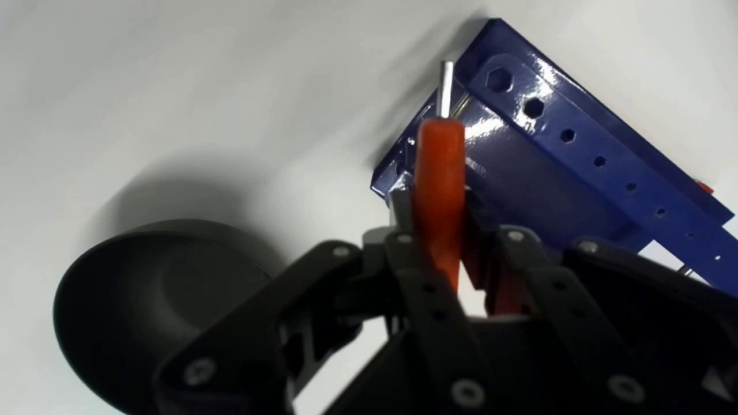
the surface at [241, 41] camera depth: 29.7 cm.
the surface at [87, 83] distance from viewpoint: 31.6 cm.
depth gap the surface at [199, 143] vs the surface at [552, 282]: 22.4 cm.
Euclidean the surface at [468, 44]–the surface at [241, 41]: 15.7 cm.
